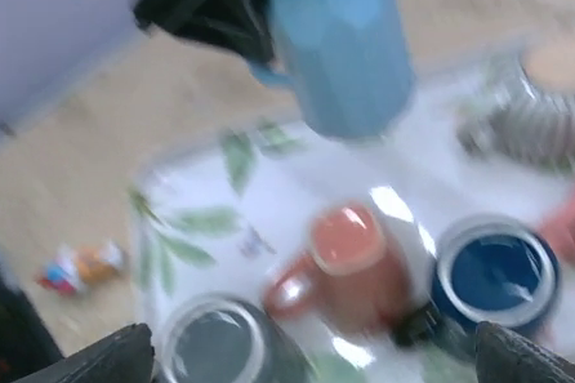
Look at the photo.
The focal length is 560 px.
Query: Would moving the gripper 600 millimeters in its pointing direction leave it still before the mug @ [342, 41]? (yes/no)
Result: no
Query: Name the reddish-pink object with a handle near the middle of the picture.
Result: a mug
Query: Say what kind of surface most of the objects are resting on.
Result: a white tray with a green leaf pattern
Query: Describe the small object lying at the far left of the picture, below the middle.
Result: a small orange, white and blue item, perhaps a wrapped candy
Query: How far do I shift left or right to line up with the mug @ [342, 41]?
Result: 18 millimeters right
